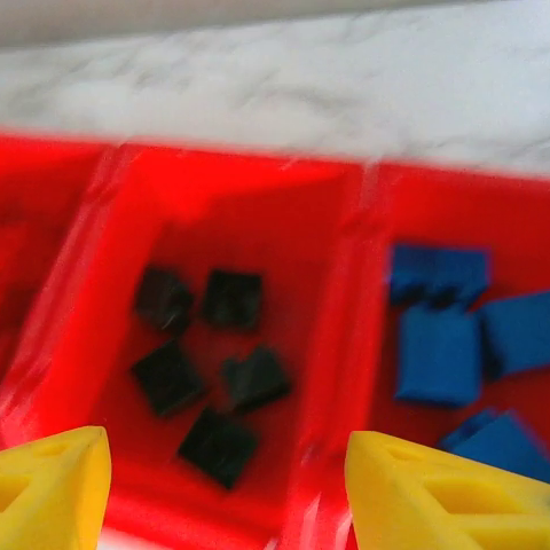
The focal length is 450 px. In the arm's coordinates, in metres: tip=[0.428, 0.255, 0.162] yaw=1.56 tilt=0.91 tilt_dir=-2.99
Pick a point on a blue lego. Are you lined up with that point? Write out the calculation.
Blue lego: pixel (440, 363)
Spot straight below the gripper: (284, 482)
Error right in the image: about 0.072 m
Error up in the image: about 0.047 m
Image right, in the arm's axes = (cos(yaw), sin(yaw)) = (cos(1.56), sin(1.56)) = (0.011, 1.000)
Image up, in the arm's axes = (-sin(yaw), cos(yaw)) = (-1.000, 0.011)
Move = error right * image right + error up * image up = 0.072 * (0.011, 1.000) + 0.047 * (-1.000, 0.011) = (-0.046, 0.073) m
New position = tip + move = (0.428, 0.255) + (-0.046, 0.073) = (0.382, 0.328) m
Distance to move = sqrt((-0.046)^2 + 0.073^2) = 0.086 m
Lined up (within 0.02 m)? 0.086 >= 0.02, so no
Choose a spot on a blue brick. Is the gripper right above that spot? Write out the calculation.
Blue brick: pixel (504, 444)
Spot straight below the gripper: (284, 482)
Error right in the image: about 0.092 m
Error up in the image: about 0.014 m
Image right, in the arm's axes = (cos(yaw), sin(yaw)) = (cos(1.56), sin(1.56)) = (0.011, 1.000)
Image up, in the arm's axes = (-sin(yaw), cos(yaw)) = (-1.000, 0.011)
Move = error right * image right + error up * image up = 0.092 * (0.011, 1.000) + 0.014 * (-1.000, 0.011) = (-0.013, 0.092) m
New position = tip + move = (0.428, 0.255) + (-0.013, 0.092) = (0.415, 0.347) m
Distance to move = sqrt((-0.013)^2 + 0.092^2) = 0.093 m
Lined up (within 0.02 m)? 0.093 >= 0.02, so no
